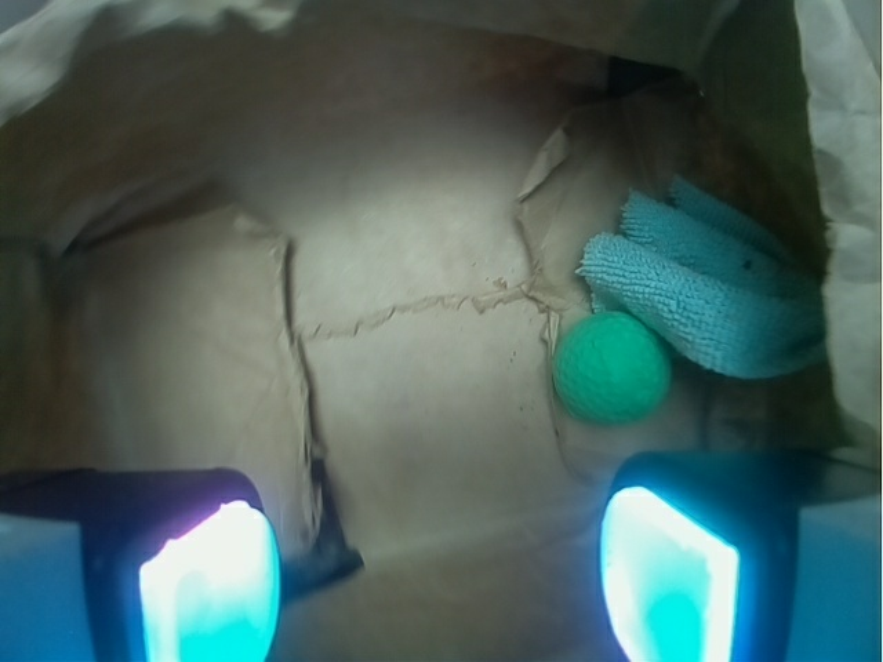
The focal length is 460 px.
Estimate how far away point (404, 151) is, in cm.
19.0
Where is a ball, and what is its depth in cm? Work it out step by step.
Pixel: (611, 371)
Endpoints: (553, 367), (669, 367)
Size in the image = 669 - 553 = 116 px
Real size ~ 3.8 cm
Distance from the camera = focal length * real size / size in the image = 460 * 3.8 / 116 = 15.1 cm
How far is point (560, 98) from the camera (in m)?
0.177
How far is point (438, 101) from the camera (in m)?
0.178
